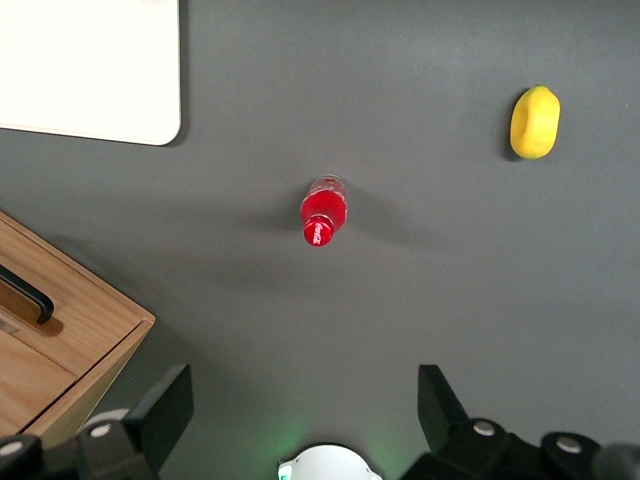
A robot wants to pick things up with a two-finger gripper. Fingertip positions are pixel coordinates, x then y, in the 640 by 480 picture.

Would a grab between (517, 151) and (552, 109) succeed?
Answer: No

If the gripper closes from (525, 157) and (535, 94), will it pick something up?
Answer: No

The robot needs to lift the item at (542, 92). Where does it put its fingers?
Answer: [[503, 110], [558, 140]]

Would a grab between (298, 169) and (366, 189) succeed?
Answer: No

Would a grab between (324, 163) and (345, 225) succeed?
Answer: No

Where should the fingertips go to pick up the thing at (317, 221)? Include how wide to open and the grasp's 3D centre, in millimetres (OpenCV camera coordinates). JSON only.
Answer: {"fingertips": [[298, 212], [345, 225]], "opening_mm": 49, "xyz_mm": [-3, -21, 390]}

